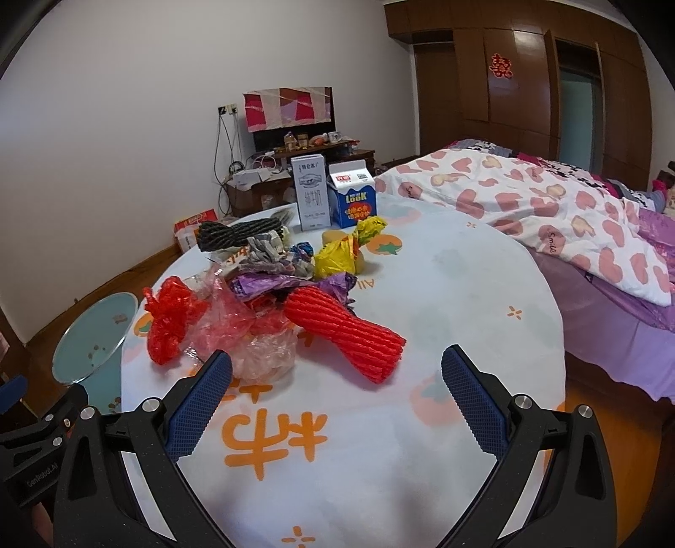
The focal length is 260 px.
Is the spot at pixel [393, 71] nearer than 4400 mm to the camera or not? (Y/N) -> Y
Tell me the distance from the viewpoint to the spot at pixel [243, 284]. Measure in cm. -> 26.6 cm, roughly.
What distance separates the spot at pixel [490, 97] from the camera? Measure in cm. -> About 222.1 cm.
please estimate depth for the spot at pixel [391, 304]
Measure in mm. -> It's 278 mm away.
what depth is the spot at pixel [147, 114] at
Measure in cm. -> Depth: 127.8 cm.
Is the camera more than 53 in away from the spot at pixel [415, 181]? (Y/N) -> N
